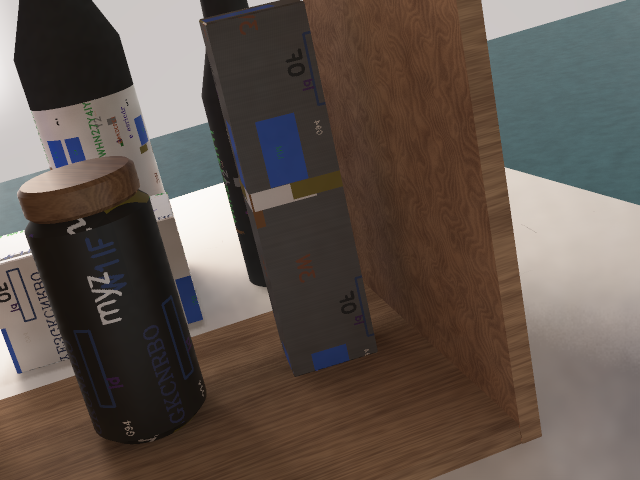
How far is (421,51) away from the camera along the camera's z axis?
13.63 inches

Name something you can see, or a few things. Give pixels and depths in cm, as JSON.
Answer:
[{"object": "box", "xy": [291, 181], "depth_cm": 41.3}]

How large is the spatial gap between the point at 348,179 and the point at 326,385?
135mm

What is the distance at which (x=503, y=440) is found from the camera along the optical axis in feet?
1.200

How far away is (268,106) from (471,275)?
12.5cm

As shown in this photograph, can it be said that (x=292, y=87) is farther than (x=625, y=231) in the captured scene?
No

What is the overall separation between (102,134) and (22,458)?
0.805 feet

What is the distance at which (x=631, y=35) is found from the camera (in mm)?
4800

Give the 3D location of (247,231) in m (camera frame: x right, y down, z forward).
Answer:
(-0.051, -0.006, 0.585)

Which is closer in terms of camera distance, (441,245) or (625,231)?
(441,245)

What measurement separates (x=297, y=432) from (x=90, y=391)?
0.103 metres

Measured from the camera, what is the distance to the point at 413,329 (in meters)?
0.469

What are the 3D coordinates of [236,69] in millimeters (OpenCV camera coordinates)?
(-39, -80, 391)

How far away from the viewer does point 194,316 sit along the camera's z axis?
0.564 meters

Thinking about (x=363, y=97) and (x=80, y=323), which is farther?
(x=363, y=97)

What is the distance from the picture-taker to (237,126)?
399mm

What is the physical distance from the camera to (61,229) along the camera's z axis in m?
0.374

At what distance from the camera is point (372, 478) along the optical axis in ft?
1.156
